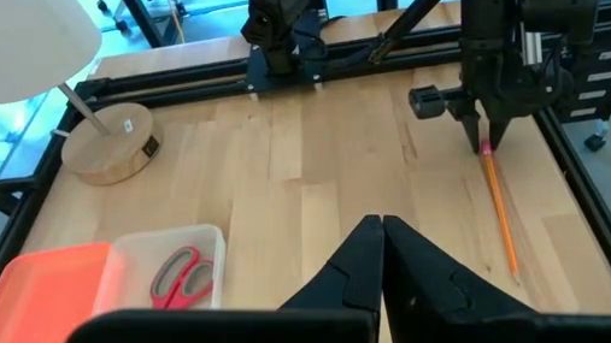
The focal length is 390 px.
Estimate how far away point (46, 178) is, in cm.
57.4
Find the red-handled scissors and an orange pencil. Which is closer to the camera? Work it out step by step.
Red-handled scissors: pixel (182, 283), depth ≈ 44.4 cm
Orange pencil: pixel (485, 142), depth ≈ 51.4 cm
Comparison: 44.4 < 51.4
Closer to the camera: red-handled scissors
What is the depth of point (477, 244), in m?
0.44
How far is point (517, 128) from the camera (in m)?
0.54
